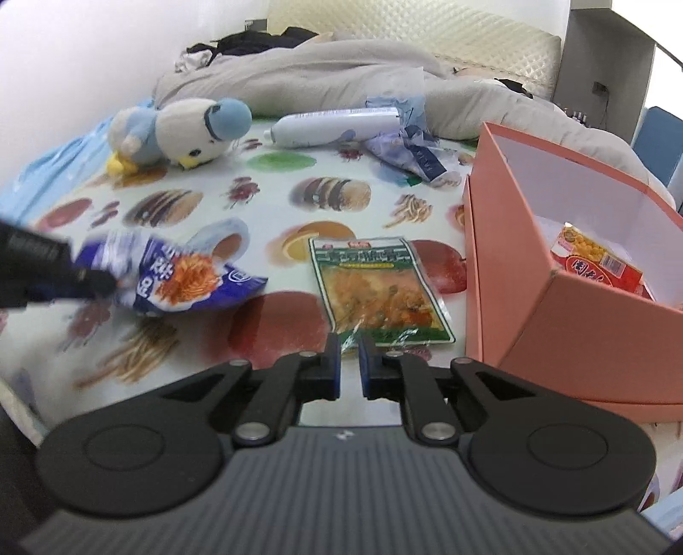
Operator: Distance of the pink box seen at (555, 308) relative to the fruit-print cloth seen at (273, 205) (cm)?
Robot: ~32.4 cm
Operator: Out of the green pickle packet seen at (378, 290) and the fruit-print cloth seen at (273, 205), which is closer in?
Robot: That's the green pickle packet.
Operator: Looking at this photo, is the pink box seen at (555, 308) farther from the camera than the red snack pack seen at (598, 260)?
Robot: no
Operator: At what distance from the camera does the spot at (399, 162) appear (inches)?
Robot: Close to 18.4 in.
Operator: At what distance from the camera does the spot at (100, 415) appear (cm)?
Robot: Maybe 4.9 cm.
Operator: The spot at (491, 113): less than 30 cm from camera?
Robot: no
